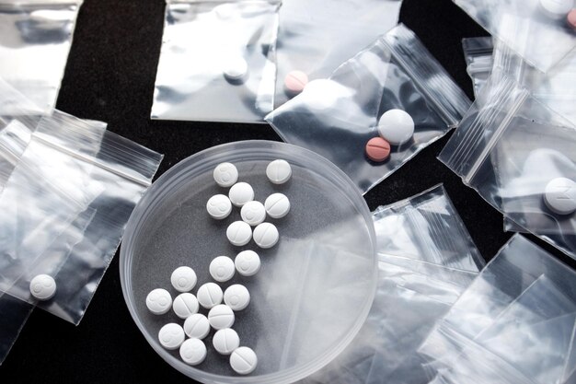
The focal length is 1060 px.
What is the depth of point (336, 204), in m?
0.335
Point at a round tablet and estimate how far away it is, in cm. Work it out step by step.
Pixel: (396, 126)
Edge pixels: (380, 117), (411, 136)
Size in the image = √((411 − 380)² + (136 − 117)²) = 36 px
True size ≈ 1.2 cm
Distance from the camera = focal length × true size ÷ size in the image = 1060 × 1.2 ÷ 36 = 35.3 cm
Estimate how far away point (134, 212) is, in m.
0.328
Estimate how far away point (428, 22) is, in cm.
35.7
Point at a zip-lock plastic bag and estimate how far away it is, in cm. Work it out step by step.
Pixel: (369, 98)
Edge pixels: (286, 141), (448, 76)
Size in the image = √((448 − 286)² + (141 − 76)²) = 175 px
True size ≈ 5.7 cm
Distance from the camera = focal length × true size ÷ size in the image = 1060 × 5.7 ÷ 175 = 34.5 cm
